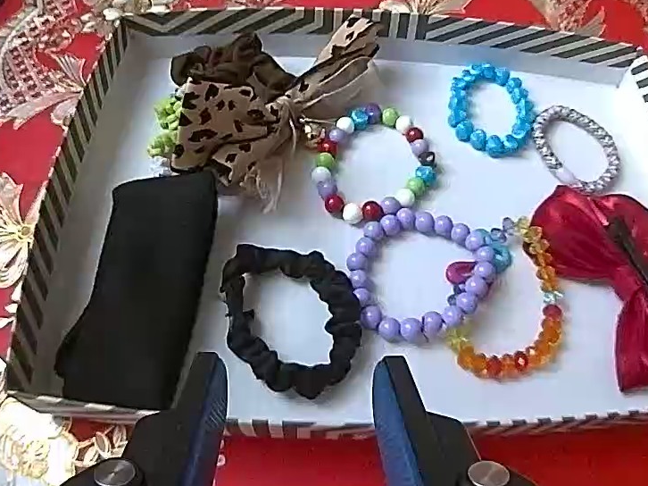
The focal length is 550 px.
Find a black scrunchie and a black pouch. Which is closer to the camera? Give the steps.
Black scrunchie: at (330, 284), depth ≈ 23.7 cm
Black pouch: at (122, 353), depth ≈ 20.3 cm
Compare the depths: 20.3 < 23.7
Closer: black pouch
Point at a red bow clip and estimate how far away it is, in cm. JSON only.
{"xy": [613, 240], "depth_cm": 23.8}
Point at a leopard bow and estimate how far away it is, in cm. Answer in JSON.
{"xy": [241, 131], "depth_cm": 24.9}
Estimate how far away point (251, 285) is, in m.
0.25
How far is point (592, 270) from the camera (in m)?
0.24
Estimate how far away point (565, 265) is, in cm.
24.6
